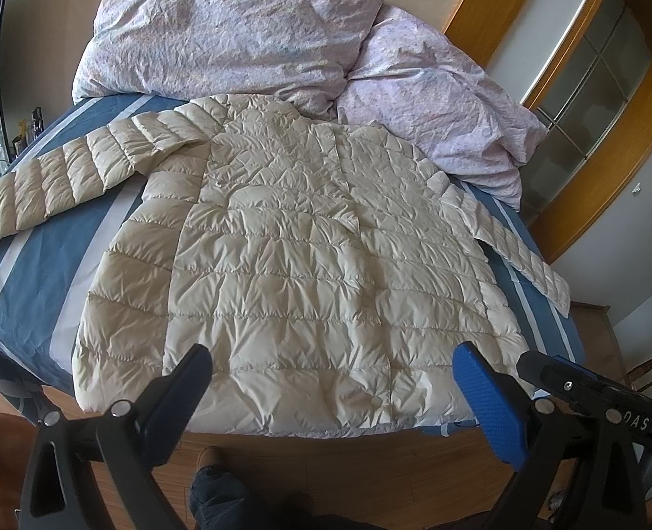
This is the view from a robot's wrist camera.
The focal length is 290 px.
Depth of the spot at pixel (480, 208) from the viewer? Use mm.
554
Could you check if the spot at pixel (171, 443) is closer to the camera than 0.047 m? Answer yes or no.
no
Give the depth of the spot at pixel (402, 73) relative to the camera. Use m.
0.513
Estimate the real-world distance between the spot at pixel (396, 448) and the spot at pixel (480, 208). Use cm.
83.0
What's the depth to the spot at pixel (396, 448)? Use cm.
84.9
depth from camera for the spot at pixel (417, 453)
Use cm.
85.0
